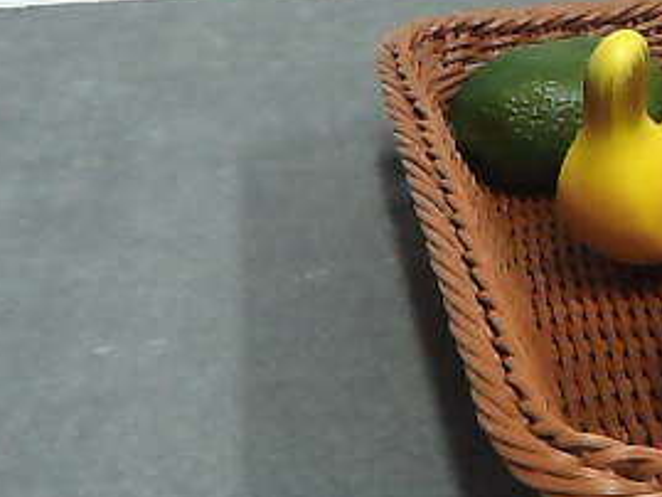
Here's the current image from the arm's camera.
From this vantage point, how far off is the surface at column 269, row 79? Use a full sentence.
Seen from the camera, the surface at column 269, row 79 lies at a depth of 58.6 cm.
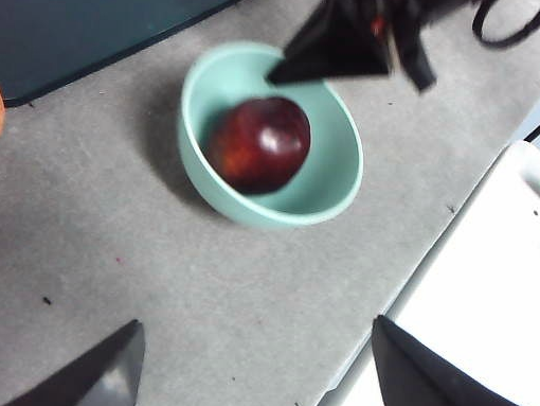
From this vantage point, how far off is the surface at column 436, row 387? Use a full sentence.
Seen from the camera, the surface at column 436, row 387 lies at a depth of 8.5 cm.
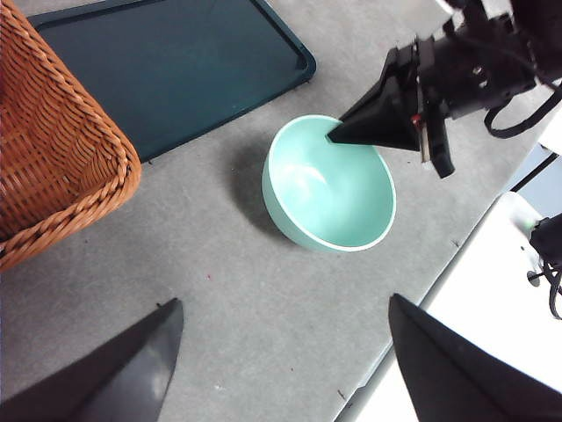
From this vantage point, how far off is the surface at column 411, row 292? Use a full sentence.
Seen from the camera, the surface at column 411, row 292 lies at a depth of 39.2 cm.
